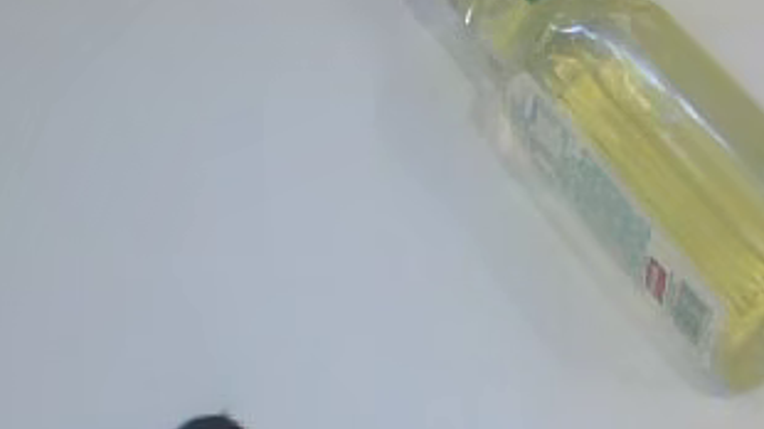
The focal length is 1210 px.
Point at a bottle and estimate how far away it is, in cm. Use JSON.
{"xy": [743, 242], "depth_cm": 35.8}
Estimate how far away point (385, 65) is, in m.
0.487
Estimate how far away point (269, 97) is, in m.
0.478
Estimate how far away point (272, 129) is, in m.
0.467
